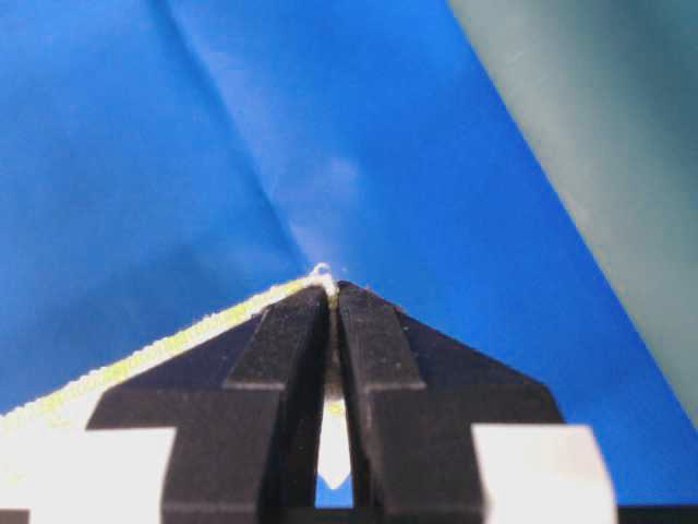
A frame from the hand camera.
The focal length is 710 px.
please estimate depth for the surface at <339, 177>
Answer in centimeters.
The depth is 32.3 cm.
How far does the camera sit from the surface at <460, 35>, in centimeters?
34.9 cm, roughly.
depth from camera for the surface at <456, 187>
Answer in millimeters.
Maybe 325 mm.
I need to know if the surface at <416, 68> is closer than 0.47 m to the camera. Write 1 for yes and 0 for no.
1
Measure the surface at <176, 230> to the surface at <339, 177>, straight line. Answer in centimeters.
Around 7.7 cm.
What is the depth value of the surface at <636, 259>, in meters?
That's 0.311 m.
